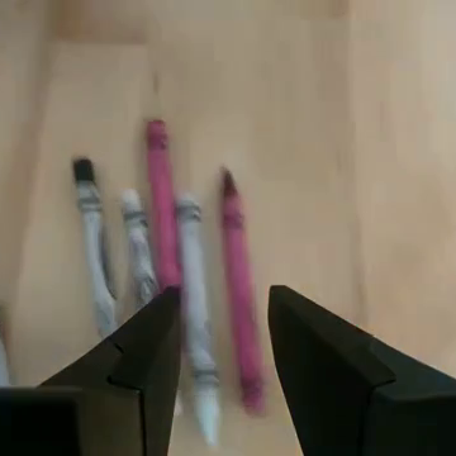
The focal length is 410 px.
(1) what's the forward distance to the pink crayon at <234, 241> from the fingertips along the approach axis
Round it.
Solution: 5 centimeters
